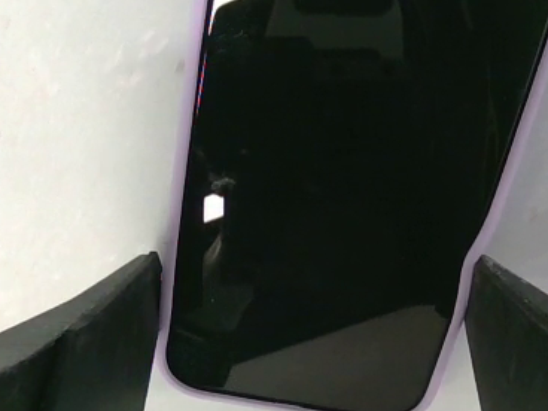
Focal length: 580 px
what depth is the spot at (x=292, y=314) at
5.7 inches

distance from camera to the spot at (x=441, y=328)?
5.6 inches

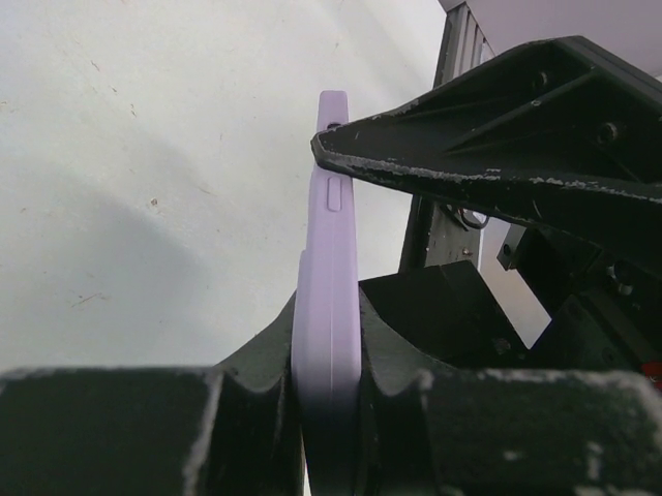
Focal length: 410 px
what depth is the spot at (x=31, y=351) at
7.7 inches

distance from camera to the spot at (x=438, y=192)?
4.4 inches

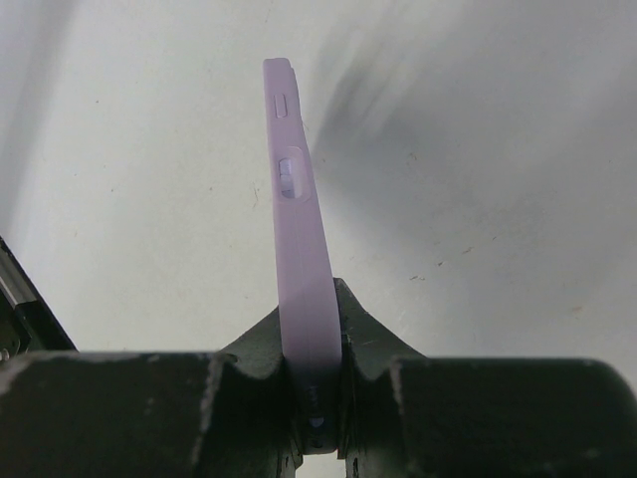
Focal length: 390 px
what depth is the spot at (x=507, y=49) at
7.2 inches

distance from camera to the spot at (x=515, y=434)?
1.2 inches

